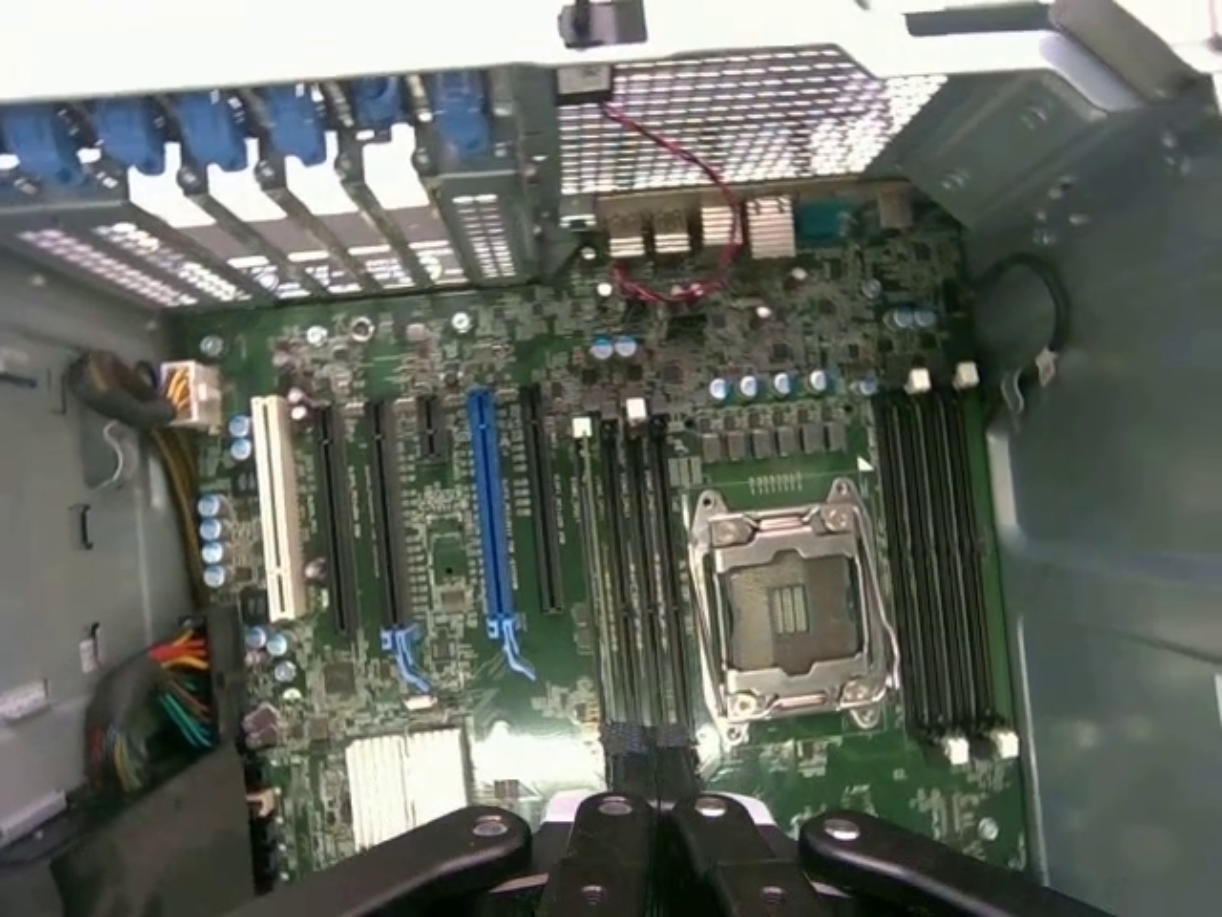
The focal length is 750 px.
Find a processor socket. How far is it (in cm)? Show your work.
Position in the image: (795, 629)
Edge pixels: (783, 508), (804, 711)
Apparent span = sqrt((804 - 783)**2 + (711 - 508)**2) = 204 px
Physical span ~ 8.3 cm
Distance = focal length * physical span / apparent span = 750 * 8.3 / 204 = 30.5 cm
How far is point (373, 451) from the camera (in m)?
0.30
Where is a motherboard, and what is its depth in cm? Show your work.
Position in the image: (524, 524)
Edge pixels: (242, 616), (990, 539)
Apparent span = sqrt((990 - 242)**2 + (616 - 539)**2) = 752 px
Physical span ~ 30.8 cm
Distance = focal length * physical span / apparent span = 750 * 30.8 / 752 = 30.7 cm
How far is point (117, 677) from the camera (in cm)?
23.8
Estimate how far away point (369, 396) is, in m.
0.31
